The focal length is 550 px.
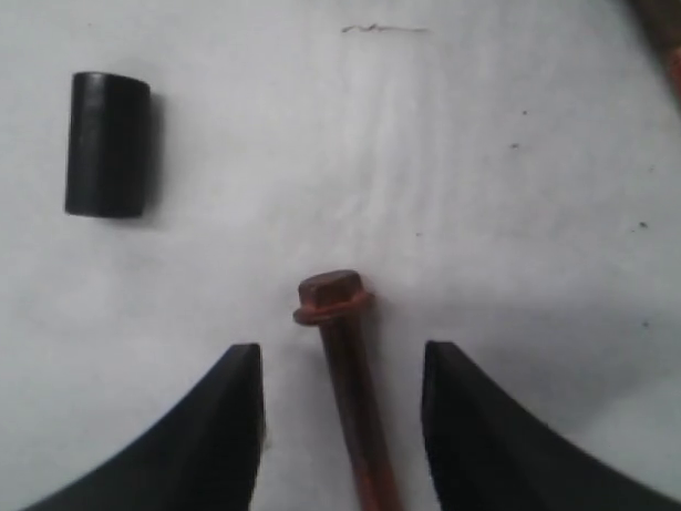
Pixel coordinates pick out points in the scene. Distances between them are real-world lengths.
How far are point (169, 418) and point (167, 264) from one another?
2.68 inches

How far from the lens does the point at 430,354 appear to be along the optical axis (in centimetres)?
11.1

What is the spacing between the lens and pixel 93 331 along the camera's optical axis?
150mm

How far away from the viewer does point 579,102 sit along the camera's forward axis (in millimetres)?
139

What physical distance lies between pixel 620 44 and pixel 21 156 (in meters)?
0.159

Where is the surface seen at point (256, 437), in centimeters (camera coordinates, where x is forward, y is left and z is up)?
(11.1, 1.7, -3.6)

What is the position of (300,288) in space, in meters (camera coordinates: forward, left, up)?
(0.142, 0.010, -0.009)

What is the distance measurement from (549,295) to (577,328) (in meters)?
0.011

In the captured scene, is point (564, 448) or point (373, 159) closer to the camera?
point (564, 448)

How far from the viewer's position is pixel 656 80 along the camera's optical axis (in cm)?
13.7

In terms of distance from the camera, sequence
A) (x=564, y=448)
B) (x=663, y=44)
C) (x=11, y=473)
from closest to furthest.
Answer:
(x=564, y=448)
(x=663, y=44)
(x=11, y=473)

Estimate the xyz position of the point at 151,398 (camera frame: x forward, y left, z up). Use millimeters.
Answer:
(150, 51, -39)

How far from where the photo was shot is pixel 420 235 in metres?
0.143

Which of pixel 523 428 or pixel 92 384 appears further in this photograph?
pixel 92 384

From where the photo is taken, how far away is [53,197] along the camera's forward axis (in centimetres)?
14.8

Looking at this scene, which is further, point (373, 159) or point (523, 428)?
point (373, 159)

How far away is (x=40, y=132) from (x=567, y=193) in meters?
0.140

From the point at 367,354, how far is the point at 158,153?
7.7 cm

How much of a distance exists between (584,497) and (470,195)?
0.088 metres

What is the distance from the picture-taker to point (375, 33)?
0.460 ft

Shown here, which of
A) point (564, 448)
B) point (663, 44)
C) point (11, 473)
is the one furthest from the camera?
point (11, 473)

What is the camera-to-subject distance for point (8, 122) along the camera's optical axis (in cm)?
14.7

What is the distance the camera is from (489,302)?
5.63 inches
